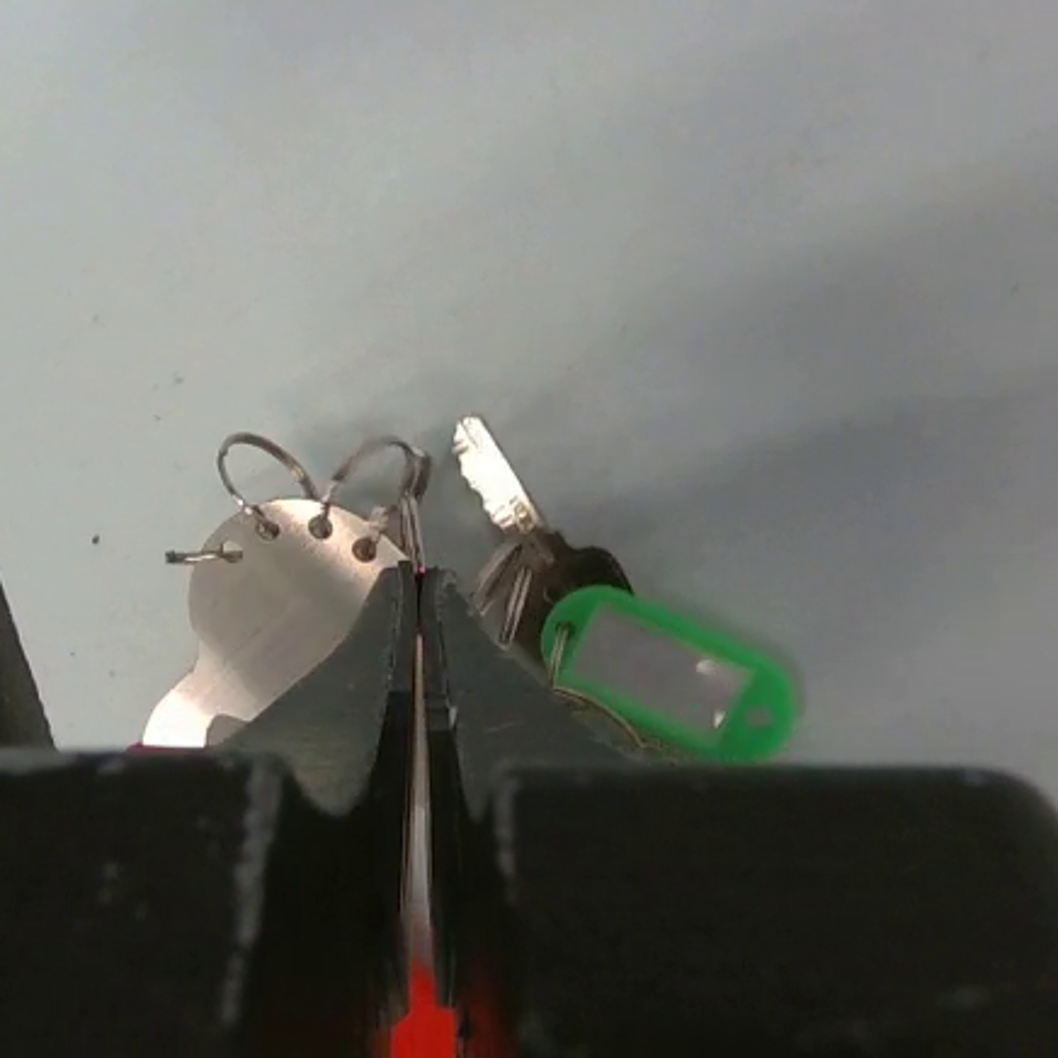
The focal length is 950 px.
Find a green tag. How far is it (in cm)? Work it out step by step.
Location: (678, 680)
Opposite edges: (546, 626), (791, 727)
Span in the image = sqrt((791 - 546)^2 + (727 - 626)^2) = 265 px
Real span: about 5.0 cm
Depth = focal length * real span / span in the image = 950 * 5.0 / 265 = 17.9 cm
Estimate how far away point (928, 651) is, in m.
0.173
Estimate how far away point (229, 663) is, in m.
0.160
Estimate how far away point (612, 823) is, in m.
0.033
